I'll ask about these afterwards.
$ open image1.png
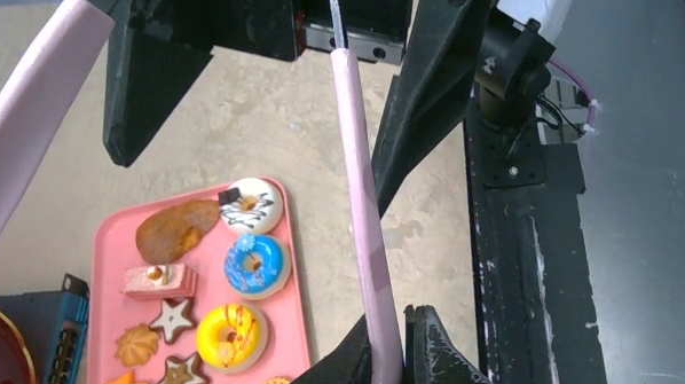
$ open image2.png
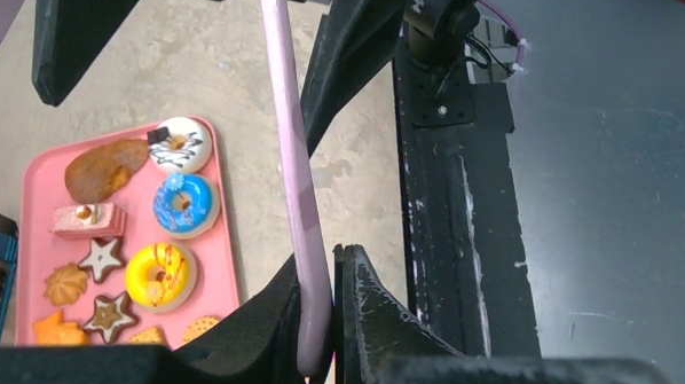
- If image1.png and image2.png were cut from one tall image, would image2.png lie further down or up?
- Down
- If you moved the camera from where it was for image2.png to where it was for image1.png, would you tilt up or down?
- Up
